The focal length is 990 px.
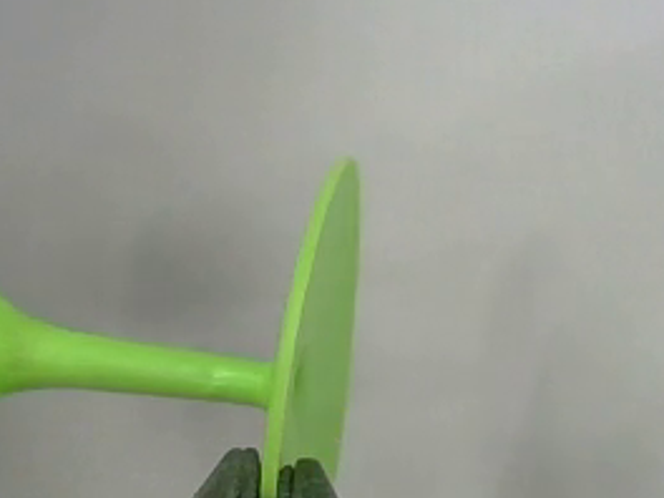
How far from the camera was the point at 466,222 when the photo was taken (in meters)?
0.278

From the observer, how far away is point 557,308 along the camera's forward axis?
26.1cm

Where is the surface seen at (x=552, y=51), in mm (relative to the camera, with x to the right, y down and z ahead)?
(54, -48, 252)

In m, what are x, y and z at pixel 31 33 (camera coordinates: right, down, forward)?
(-0.133, -0.094, 0.445)

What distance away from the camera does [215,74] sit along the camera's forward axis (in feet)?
1.146

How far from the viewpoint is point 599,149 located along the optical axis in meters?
0.246

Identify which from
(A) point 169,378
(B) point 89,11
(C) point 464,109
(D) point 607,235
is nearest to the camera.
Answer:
(A) point 169,378

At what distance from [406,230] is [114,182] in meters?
0.164

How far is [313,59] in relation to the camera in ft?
1.024

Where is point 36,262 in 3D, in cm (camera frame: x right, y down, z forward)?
(-14.5, 0.7, 48.3)

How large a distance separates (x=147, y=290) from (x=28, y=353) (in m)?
0.245

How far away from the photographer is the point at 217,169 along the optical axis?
357 millimetres

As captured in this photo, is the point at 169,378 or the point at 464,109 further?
the point at 464,109

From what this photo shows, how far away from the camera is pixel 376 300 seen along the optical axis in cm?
30.5

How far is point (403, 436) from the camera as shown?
1.002 feet

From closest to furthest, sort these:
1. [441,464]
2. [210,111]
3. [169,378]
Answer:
[169,378] → [441,464] → [210,111]

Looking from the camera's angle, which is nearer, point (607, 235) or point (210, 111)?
point (607, 235)

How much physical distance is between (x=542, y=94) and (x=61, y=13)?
0.241 metres

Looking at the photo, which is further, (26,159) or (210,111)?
(26,159)

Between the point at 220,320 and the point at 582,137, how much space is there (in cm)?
16.9

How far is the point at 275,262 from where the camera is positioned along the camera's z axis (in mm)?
341

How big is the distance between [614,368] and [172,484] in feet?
0.762

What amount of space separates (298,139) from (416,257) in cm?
6.0
